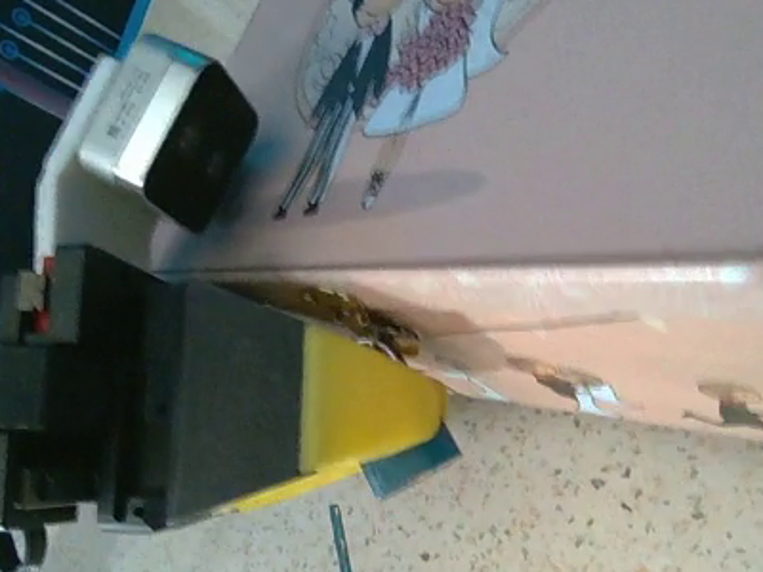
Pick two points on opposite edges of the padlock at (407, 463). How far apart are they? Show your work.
Actual size ≈ 2.4 cm
Endpoints: (368, 484), (453, 440)
Size in the image = sqrt((453 - 368)^2 + (484 - 440)^2) = 96 px
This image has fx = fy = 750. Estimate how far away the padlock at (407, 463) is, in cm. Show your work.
Depth = focal length * actual size / size in the image = 750 * 2.4 / 96 = 18.8 cm
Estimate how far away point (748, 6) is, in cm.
11.6
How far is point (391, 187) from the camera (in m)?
0.177
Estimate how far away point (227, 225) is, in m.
0.229
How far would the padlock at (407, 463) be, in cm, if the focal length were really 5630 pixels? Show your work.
Depth = focal length * actual size / size in the image = 5630 * 2.4 / 96 = 140.8 cm
